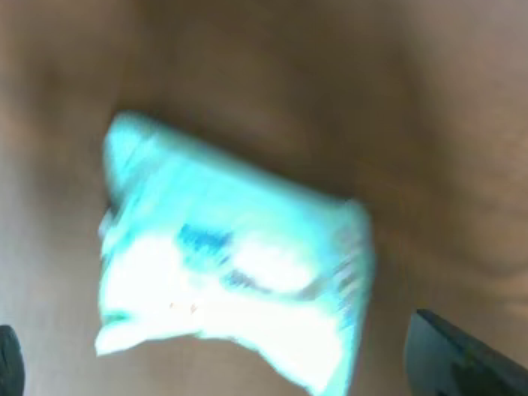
Does the pale teal wipes pack lie closer than 17cm to the tips of the claw? Write 1 for yes and 0 for no.
1
